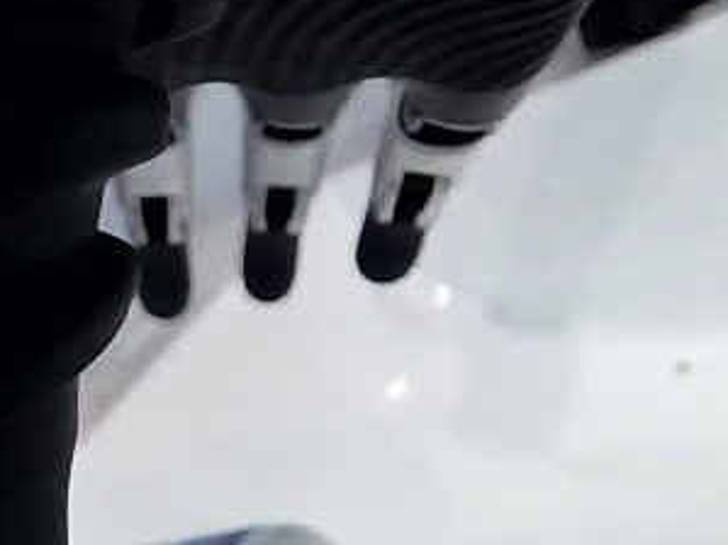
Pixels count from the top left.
Measure the point at [368, 32] to the point at [495, 290], straight line. Report lengths in m.
0.293
In this picture, how far from the camera is the point at [687, 93] in m?
0.325
When you look at this picture and think about how far things are from the camera, which would you say is nearer, the point at [368, 32] or the point at [495, 290]?
point at [368, 32]
How far apart, point to point, are the point at [135, 81] and the point at [354, 32] in m?
0.032
Is it more than 0.052 m from the camera to the point at [354, 32]? Write 1 for yes and 0 for no.
1
I need the actual distance from the point at [687, 93] to the point at [125, 266], not the on-screen one. Report lengths in m.
0.305
Okay, the point at [125, 266] versus the point at [383, 57]: which one's closer to the camera?
point at [125, 266]
depth of the point at [135, 81]
Report lengths in m.
0.060
